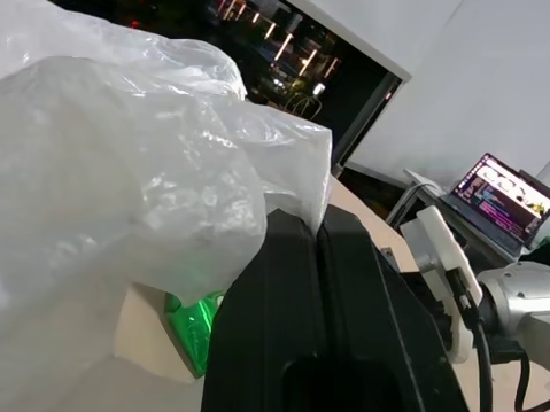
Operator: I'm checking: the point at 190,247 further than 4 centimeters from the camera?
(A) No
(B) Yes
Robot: (B)
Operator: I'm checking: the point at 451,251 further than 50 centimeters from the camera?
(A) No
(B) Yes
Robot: (A)
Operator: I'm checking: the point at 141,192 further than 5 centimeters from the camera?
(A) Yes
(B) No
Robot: (A)
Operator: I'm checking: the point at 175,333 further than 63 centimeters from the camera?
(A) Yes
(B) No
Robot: (B)
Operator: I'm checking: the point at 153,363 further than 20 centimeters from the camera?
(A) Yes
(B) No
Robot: (A)
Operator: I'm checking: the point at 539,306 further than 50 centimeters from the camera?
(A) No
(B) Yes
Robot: (A)
